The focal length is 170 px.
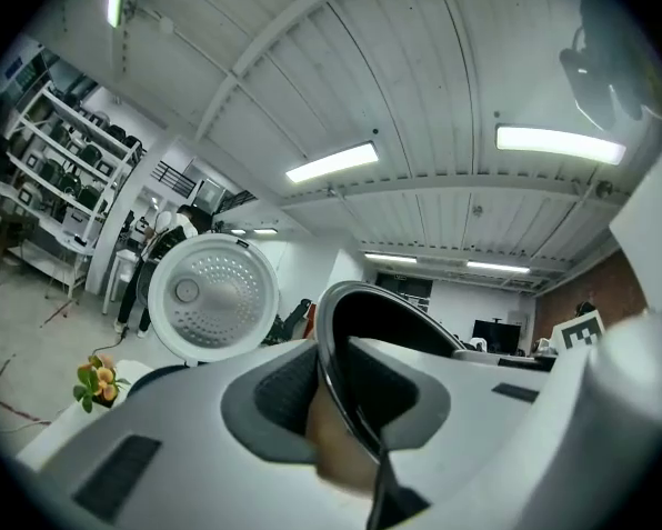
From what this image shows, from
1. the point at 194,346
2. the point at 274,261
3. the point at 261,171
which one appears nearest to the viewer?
the point at 194,346

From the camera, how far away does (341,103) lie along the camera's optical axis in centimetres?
119.6

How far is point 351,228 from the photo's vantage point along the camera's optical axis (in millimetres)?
3693

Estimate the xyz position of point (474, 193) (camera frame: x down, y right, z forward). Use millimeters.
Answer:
(-880, 1815, 1610)

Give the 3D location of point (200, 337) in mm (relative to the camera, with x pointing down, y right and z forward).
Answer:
(146, -258, 269)

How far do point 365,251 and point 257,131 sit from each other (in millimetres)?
3129

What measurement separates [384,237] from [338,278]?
1416 mm

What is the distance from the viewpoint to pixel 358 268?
4462 millimetres

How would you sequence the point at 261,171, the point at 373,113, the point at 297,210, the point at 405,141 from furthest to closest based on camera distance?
the point at 297,210, the point at 261,171, the point at 405,141, the point at 373,113

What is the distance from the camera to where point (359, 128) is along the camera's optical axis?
141.3 centimetres

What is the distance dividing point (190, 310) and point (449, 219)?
304.7cm

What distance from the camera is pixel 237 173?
99.82 inches

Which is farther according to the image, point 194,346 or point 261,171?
point 261,171

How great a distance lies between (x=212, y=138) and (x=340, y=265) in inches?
138.06

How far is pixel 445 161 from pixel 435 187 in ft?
1.010

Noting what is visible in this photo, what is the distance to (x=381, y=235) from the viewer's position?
3542 mm

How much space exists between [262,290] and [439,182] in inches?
83.09

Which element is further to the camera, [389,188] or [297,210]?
[297,210]

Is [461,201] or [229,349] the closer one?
[229,349]

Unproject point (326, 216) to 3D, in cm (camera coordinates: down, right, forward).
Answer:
(-106.0, -10.8, 351.6)

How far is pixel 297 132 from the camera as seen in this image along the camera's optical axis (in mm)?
1656

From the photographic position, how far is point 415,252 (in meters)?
3.431

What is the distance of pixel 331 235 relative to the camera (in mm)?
3997
